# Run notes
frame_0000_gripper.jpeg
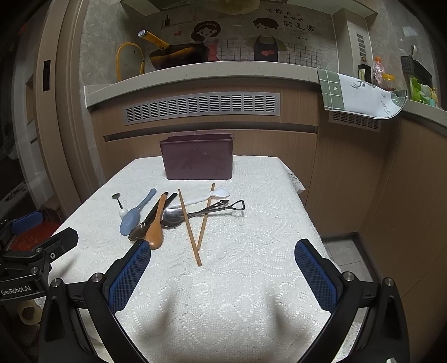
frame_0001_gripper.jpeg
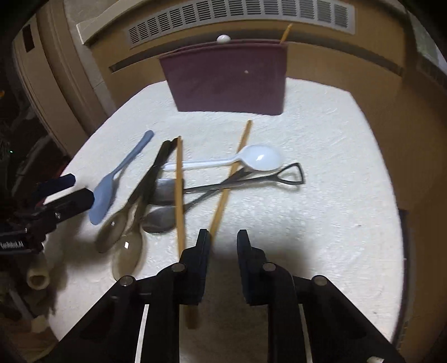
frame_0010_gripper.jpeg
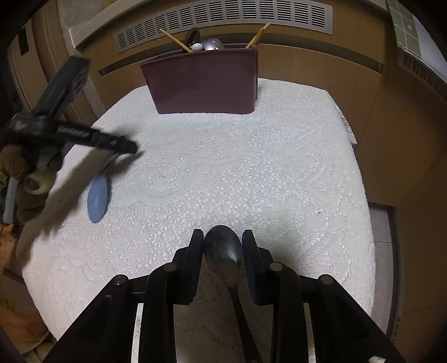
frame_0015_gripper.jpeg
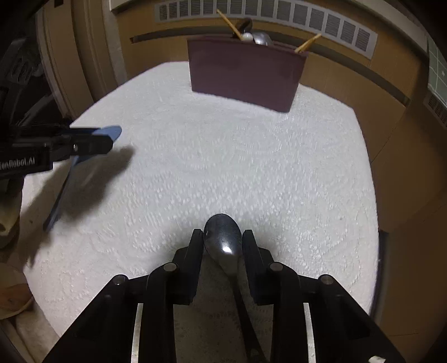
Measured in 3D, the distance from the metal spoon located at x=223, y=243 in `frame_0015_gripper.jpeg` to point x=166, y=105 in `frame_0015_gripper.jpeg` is 236 mm.
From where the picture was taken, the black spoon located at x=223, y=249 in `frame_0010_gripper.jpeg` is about 100 mm away.
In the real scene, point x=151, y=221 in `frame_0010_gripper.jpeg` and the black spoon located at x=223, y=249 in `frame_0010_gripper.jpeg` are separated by 87 mm, point to point.
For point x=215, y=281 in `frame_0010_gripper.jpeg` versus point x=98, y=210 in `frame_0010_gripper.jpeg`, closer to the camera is point x=215, y=281 in `frame_0010_gripper.jpeg`.
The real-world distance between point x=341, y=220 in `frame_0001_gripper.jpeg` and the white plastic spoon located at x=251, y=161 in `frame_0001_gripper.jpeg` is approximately 104 mm.
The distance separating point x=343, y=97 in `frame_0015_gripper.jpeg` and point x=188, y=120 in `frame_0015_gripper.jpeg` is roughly 379 mm.
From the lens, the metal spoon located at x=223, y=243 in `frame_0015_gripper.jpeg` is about 112 mm away.
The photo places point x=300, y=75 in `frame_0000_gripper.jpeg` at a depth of 423 mm.
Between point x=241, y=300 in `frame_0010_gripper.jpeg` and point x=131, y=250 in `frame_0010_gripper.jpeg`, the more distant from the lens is point x=131, y=250 in `frame_0010_gripper.jpeg`.
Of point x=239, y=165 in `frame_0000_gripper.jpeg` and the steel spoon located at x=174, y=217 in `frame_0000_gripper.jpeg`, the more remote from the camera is point x=239, y=165 in `frame_0000_gripper.jpeg`.
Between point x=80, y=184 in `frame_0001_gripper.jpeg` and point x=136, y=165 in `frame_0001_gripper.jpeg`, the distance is 119 mm.
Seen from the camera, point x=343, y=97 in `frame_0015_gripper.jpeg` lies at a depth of 301 mm.
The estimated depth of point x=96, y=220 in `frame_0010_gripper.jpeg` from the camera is 156 mm.
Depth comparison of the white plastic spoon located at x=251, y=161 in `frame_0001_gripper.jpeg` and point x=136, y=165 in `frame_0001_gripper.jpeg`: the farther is point x=136, y=165 in `frame_0001_gripper.jpeg`.
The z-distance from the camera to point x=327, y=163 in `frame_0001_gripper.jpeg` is 159 mm.
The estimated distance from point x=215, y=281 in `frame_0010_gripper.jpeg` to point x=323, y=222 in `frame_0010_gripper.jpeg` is 105 mm.
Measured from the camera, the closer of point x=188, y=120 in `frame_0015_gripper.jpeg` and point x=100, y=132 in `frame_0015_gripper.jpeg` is point x=100, y=132 in `frame_0015_gripper.jpeg`.
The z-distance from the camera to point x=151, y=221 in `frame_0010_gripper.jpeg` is 153 mm.
